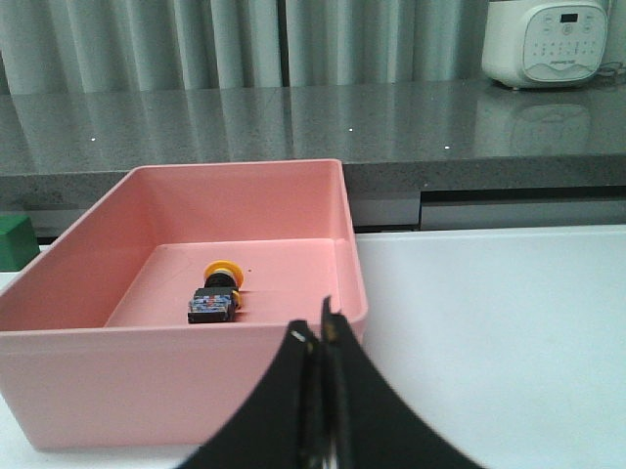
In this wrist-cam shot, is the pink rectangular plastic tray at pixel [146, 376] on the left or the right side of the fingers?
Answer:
left
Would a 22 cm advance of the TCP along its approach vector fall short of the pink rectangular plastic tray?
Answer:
no
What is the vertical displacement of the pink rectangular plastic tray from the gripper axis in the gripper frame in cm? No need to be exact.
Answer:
12 cm down
